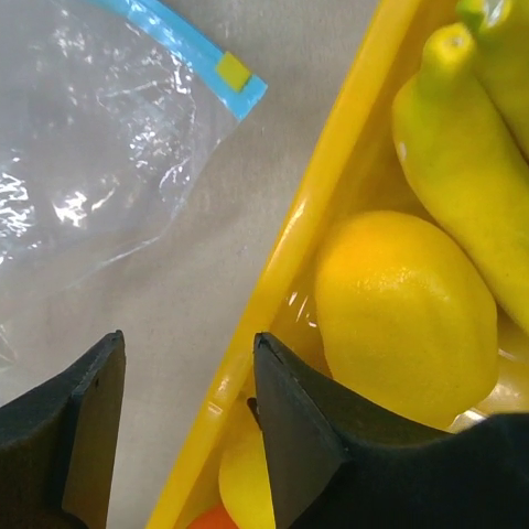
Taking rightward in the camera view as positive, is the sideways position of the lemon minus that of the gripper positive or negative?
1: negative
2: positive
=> 2: positive
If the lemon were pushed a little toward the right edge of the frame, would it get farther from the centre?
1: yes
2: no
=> 1: yes
